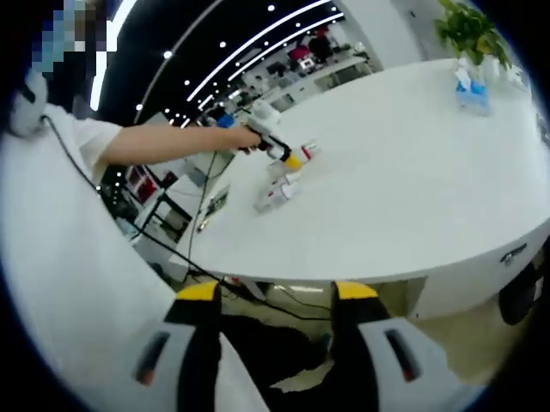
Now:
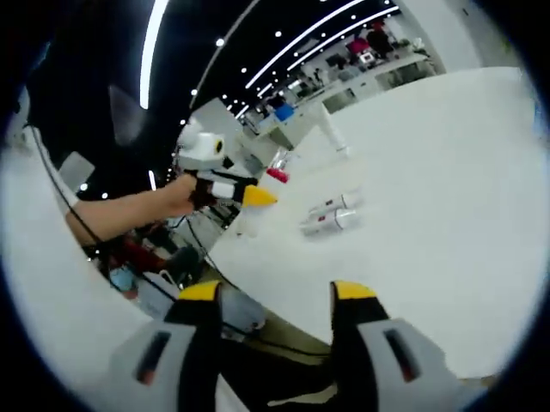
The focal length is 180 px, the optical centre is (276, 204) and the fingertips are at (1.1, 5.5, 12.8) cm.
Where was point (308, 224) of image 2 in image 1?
[260, 200]
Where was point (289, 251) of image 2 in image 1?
[247, 226]
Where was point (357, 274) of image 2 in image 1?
[310, 239]
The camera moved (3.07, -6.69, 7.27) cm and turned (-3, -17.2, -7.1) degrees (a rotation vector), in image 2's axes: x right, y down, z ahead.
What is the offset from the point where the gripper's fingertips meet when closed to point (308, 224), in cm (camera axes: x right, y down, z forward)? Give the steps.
Same point in image 1: (260, 200)
Lens distortion: small
Without the rotation = (260, 200) rotated by (3, 17.2, 7.1) degrees = (316, 192)
Parallax in y = 192 - 224 = -32 px
Pixels from centre = 192 - 204 = -12 px
Depth = (focal length * move down - pixels from centre * move ahead) / parallax = (180 * (-6.69) - (-12) * 7.27) / (-32) = (-1204.2 - (-87.24)) / (-32) = -1116.96 / (-32) = 34.9 cm
Right of the camera: about 6.4 cm
Down from the camera: about 4.0 cm
From the fingertips = (right, down, depth) - fingertips = (6.4, 4.0, 34.9) - (1.1, 5.5, 12.8) = (5.3, -1.5, 22.1) cm
If I closed now, would that point be between the fingertips? no
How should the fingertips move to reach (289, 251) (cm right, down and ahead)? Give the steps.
Same point in image 1: (247, 226)
Lens distortion: small
Without the rotation = (247, 226) rotated by (3, 17.2, 7.1) degrees = (299, 216)
Parallax in y = 216 - 251 = -35 px
Pixels from centre = 216 - 204 = 12 px
Depth = (focal length * move down - pixels from centre * move ahead) / parallax = (180 * (-6.69) - 12 * 7.27) / (-35) = (-1204.2 - 87.24) / (-35) = -1291.44 / (-35) = 36.9 cm
Right of the camera: about 2.7 cm
Down from the camera: about 9.9 cm
From the fingertips = (right, down, depth) - fingertips = (2.7, 9.9, 36.9) - (1.1, 5.5, 12.8) = (1.6, 4.4, 24.1) cm
If I closed now, would that point be between the fingertips? no
